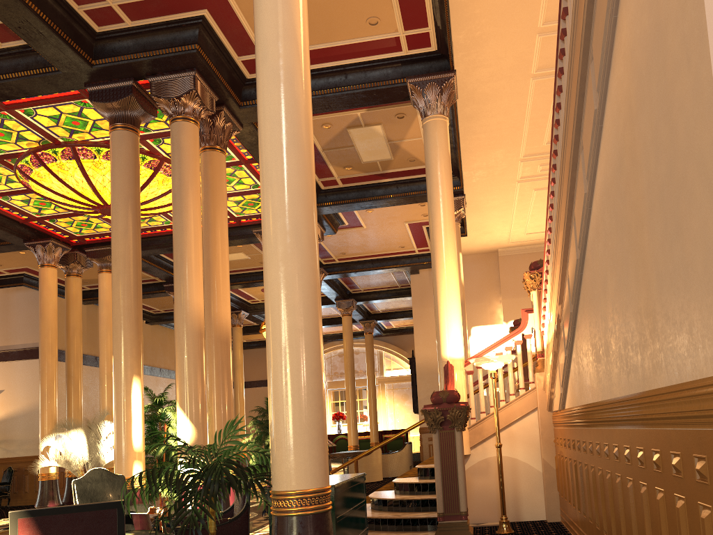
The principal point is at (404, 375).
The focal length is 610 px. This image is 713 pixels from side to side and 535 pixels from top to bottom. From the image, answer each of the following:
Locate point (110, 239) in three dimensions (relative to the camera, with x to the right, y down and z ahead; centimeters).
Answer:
(-684, -315, 1400)

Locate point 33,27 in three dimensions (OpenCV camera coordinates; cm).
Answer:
(-410, -379, 660)

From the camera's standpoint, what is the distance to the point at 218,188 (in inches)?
332

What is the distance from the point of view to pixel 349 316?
20.7 m

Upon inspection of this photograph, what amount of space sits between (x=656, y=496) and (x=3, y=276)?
1815 centimetres

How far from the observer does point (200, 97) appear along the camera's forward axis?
766 cm

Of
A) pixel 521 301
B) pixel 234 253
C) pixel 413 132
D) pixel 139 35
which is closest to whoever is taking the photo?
pixel 139 35

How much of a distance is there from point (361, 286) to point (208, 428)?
12.8 meters

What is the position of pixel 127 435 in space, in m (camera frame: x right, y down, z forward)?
(-3.36, 0.73, 7.38)

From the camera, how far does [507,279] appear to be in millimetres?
17490

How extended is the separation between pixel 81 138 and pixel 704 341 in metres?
10.2

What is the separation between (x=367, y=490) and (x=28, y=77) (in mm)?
9466

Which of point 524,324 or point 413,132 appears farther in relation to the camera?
point 413,132

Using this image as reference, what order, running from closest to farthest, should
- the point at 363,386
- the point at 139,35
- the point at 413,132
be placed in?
1. the point at 139,35
2. the point at 413,132
3. the point at 363,386

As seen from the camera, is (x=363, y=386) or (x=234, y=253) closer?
(x=234, y=253)

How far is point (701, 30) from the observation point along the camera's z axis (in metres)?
2.18

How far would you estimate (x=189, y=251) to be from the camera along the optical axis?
7495mm

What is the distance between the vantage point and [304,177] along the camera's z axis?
12.4 ft

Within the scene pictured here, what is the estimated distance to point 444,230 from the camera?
7.93 meters

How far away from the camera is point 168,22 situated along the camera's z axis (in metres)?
7.08

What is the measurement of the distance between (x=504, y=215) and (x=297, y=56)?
11544 mm

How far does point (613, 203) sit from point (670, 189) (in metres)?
1.07
